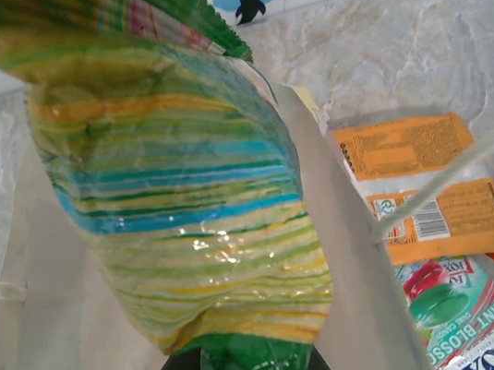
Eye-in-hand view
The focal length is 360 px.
To slide the green packet seen at 475,333 horizontally in the image until it touches the red-yellow packet seen at 391,158, which way does the green packet seen at 475,333 move, right or left?
Answer: Left
If a divider is placed between the red-yellow packet seen at 391,158 and the green packet seen at 475,333, on which side of it in the image does the red-yellow packet seen at 391,158 end up, left or right?
Answer: Left
If this photo were rotated 180 degrees, which would then sit nearer the top edge, the green packet seen at 475,333 or the red-yellow packet seen at 391,158?
Answer: The green packet
